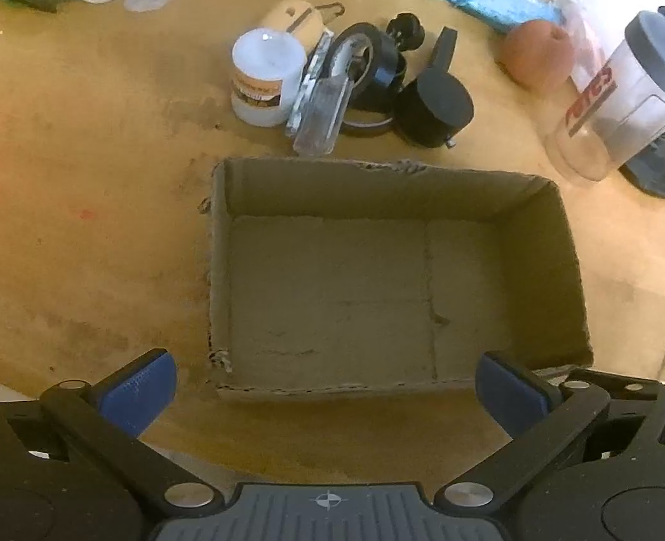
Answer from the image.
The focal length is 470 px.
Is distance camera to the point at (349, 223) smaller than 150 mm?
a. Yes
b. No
b
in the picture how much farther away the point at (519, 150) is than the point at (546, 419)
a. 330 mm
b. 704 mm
a
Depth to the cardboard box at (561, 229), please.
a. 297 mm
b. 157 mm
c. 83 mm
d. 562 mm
a
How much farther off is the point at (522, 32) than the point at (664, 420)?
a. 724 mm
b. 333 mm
b
